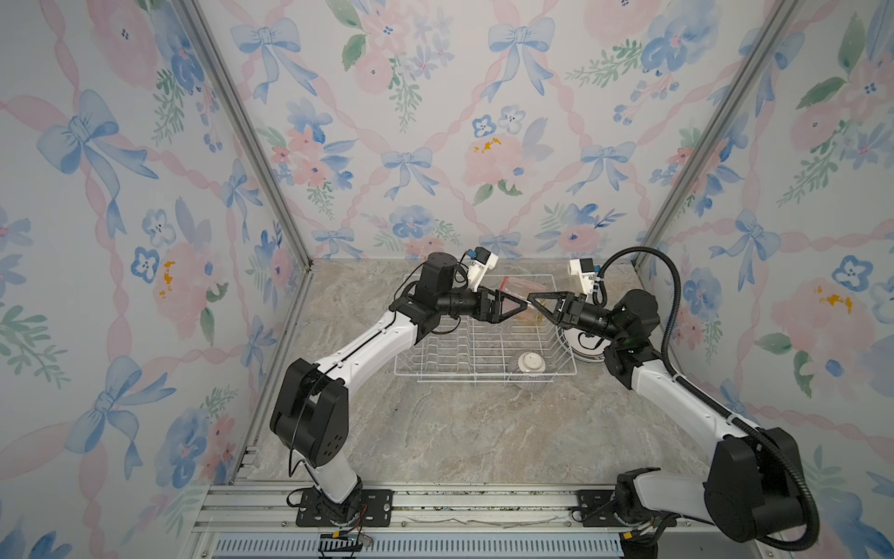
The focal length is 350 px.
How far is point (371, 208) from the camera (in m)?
1.10
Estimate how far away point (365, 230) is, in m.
1.16
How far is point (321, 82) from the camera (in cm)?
82.5
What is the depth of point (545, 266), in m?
1.22
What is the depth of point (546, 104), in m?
0.87
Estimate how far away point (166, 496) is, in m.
0.67
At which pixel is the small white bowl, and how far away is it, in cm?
(529, 362), 90.2 cm
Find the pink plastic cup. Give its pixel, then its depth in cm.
(518, 287), 116.6 cm
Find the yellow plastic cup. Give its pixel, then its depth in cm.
(536, 319), 70.9 cm
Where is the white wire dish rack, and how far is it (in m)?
(529, 340), 1.027 m
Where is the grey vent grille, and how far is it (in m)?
(250, 546), 0.717 m
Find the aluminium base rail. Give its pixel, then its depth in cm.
(228, 508), 76.7 cm
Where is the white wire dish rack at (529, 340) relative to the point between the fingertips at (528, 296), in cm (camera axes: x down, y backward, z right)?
13.0, -31.0, 6.9
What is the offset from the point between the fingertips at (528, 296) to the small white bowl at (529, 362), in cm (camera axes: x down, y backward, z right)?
17.0, -18.4, 4.3
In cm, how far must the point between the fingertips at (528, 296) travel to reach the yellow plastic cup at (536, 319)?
5.0
